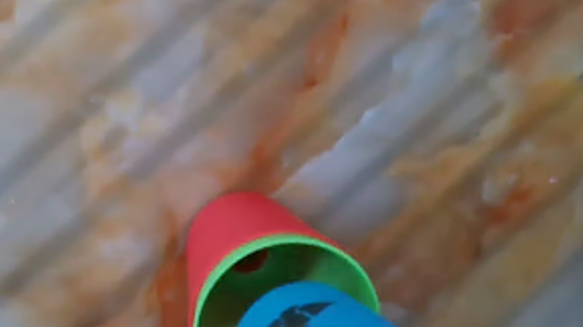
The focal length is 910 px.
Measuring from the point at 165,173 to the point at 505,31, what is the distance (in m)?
0.179

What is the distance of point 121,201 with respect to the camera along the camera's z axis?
42.6 cm

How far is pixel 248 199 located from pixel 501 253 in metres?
0.147

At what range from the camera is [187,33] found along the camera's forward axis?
16.30 inches

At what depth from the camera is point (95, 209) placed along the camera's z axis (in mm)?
424

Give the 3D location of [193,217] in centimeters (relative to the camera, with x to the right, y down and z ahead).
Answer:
(-4.7, 2.6, 43.6)

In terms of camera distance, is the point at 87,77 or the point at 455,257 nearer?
the point at 87,77

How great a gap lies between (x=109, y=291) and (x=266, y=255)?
0.078 metres

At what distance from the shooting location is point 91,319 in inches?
17.21

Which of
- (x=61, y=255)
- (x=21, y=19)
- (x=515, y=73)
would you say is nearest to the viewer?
(x=21, y=19)

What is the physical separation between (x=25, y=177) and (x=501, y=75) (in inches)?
9.27

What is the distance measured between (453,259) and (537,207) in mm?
52

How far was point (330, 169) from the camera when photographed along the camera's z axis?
1.466 feet

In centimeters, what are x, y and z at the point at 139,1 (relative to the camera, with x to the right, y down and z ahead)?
(-6.7, -7.2, 40.5)

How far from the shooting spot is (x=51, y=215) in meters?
0.420

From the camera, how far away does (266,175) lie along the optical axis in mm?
440

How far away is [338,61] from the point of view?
0.434 metres

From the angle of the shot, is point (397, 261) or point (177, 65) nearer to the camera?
point (177, 65)

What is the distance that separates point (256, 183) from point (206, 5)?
0.291 feet

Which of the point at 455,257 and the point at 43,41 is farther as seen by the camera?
the point at 455,257

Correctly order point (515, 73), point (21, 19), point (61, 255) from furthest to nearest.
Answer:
point (515, 73)
point (61, 255)
point (21, 19)

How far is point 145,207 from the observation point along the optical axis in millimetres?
430

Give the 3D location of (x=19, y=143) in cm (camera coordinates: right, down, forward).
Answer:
(-12.3, -0.9, 40.8)
